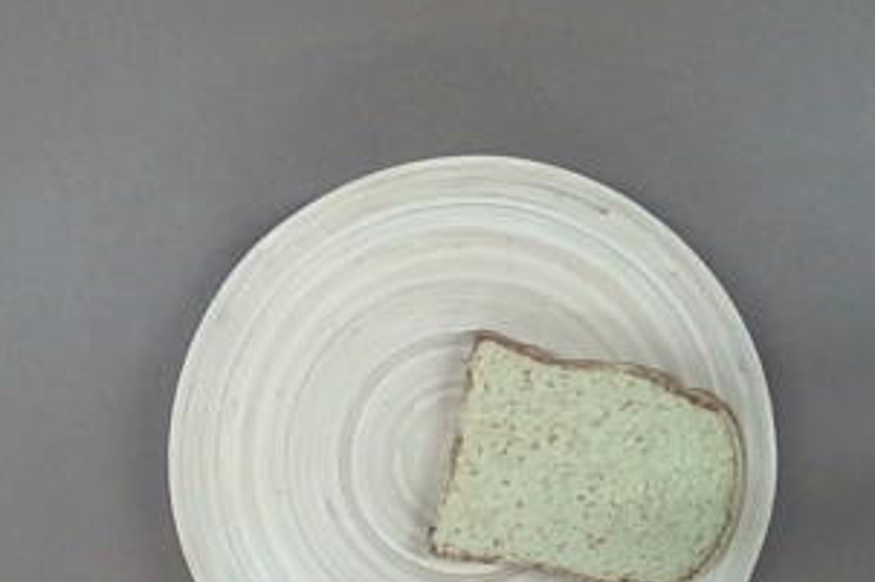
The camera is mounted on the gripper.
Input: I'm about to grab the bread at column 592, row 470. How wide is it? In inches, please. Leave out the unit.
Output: 5.7
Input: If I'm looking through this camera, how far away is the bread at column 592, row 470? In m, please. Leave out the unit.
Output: 0.565
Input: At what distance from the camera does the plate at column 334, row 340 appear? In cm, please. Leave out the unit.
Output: 58.0
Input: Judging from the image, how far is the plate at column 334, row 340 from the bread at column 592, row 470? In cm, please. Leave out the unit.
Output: 14.7
